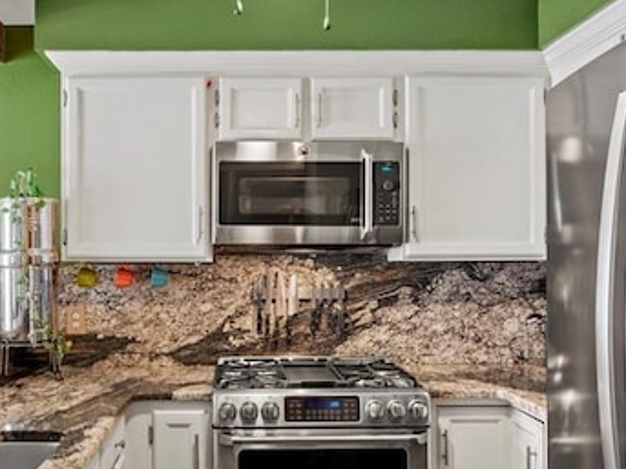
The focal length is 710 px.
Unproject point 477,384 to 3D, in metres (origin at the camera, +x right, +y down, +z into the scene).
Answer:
(0.64, 0.60, 2.90)

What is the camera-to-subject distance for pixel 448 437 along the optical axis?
275cm

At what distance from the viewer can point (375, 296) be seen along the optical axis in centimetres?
334

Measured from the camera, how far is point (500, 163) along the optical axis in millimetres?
3102

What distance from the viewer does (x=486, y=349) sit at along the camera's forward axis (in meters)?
3.38

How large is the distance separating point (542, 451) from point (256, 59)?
1.85m

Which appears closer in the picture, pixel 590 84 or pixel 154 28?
pixel 590 84

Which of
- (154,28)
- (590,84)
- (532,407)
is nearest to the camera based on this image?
(590,84)

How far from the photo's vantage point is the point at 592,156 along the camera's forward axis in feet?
4.75

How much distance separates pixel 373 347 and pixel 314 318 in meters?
0.30

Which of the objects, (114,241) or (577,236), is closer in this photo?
(577,236)

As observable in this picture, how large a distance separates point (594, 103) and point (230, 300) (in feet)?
6.95

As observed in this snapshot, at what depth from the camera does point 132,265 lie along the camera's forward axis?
10.5 feet

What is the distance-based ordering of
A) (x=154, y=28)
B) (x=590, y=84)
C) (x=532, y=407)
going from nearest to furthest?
(x=590, y=84), (x=532, y=407), (x=154, y=28)

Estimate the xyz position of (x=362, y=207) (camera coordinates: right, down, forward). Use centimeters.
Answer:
(20, -11, 297)

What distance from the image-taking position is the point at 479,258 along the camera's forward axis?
308cm

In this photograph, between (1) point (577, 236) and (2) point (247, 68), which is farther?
(2) point (247, 68)

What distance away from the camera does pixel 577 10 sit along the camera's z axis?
2.92 m

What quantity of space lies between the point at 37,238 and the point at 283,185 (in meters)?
1.05

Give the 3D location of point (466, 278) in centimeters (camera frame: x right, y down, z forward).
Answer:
(70, 21, 339)

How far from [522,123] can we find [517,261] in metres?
0.65

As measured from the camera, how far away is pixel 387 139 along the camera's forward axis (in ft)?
9.98

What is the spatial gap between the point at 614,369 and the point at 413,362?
2092mm
